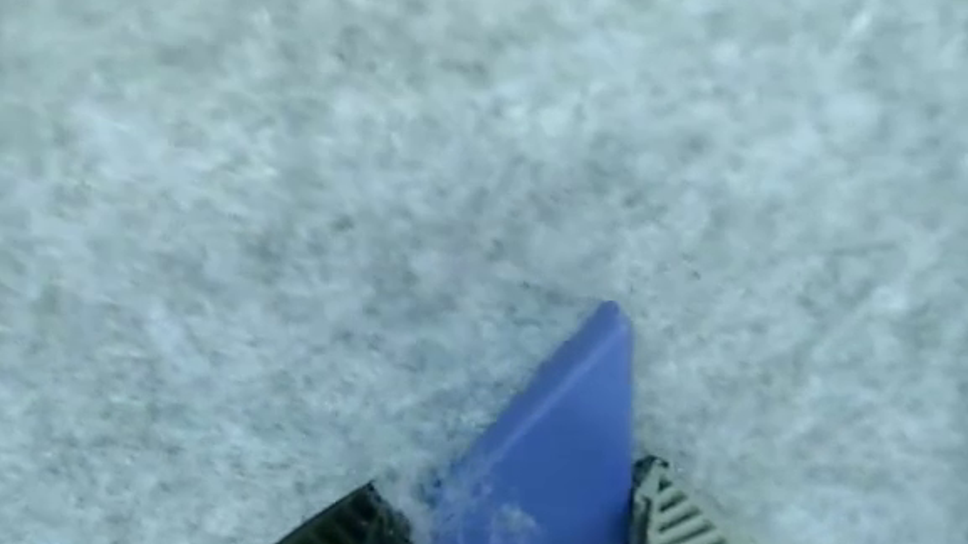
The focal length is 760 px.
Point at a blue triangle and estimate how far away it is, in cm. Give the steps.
Pixel: (534, 506)
Edges: (446, 477), (630, 479)
Span in the image = sqrt((630 - 446)**2 + (479 - 477)**2) = 184 px
True span ~ 2.6 cm
Distance = focal length * true span / span in the image = 760 * 2.6 / 184 = 10.7 cm
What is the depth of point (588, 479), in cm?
10.3
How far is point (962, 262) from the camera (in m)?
0.096
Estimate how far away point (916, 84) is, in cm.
8.5
